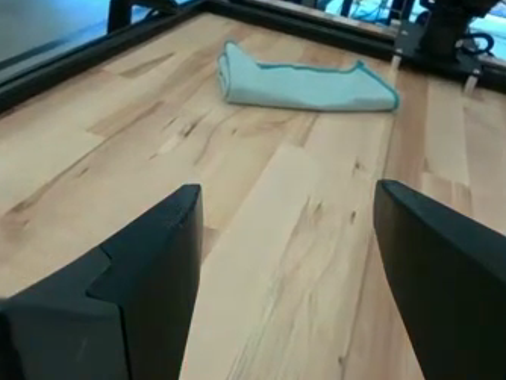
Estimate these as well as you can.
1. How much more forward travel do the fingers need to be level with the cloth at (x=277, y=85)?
The remaining forward travel before the fingers are even with the cloth at (x=277, y=85) is 0.427 meters.
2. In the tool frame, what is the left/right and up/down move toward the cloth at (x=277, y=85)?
In the gripper frame, pointing the fingers straight at the cloth at (x=277, y=85) calls for a shift of 0.029 meters to the right and 0.096 meters down.
